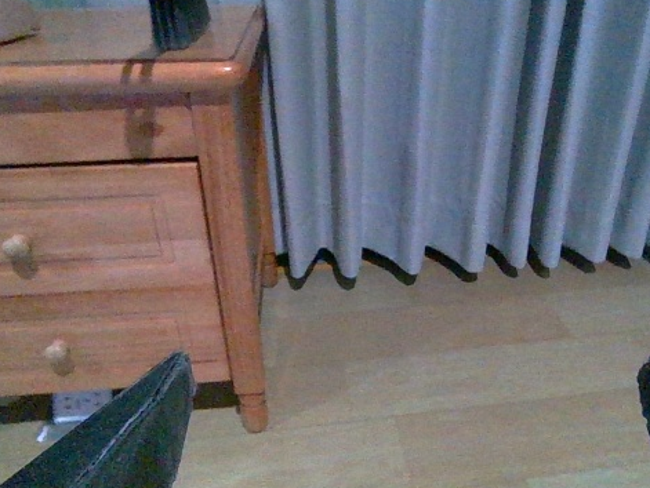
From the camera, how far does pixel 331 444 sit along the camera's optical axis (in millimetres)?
766

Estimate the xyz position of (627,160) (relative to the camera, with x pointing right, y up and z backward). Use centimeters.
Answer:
(55.4, 15.4, -96.6)

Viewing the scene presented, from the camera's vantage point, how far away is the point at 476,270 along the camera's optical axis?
3.370 feet

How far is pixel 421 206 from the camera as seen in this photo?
958 millimetres

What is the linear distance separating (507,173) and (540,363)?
33.9 centimetres

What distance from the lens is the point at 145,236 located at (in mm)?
583

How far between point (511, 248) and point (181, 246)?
2.193ft

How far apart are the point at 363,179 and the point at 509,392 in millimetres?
429

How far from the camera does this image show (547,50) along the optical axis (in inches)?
32.43

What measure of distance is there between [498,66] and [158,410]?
0.867m

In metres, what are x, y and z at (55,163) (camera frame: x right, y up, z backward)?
(-0.267, 0.080, -0.567)

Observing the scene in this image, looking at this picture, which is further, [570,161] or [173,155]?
[570,161]

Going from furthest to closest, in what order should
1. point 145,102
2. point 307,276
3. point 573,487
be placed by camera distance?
point 307,276 > point 573,487 > point 145,102

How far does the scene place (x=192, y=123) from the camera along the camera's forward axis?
537 millimetres

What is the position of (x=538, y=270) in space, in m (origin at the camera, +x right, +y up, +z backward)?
(0.432, -0.054, -1.080)

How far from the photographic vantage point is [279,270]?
113.7 centimetres

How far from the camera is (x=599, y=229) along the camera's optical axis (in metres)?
0.996

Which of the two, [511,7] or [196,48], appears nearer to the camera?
[196,48]

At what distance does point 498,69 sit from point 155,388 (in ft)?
2.838

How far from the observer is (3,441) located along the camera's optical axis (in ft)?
2.520

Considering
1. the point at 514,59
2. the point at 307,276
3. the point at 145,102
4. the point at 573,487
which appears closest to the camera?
the point at 145,102

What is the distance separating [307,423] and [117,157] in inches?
18.08

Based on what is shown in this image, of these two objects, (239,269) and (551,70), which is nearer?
(239,269)
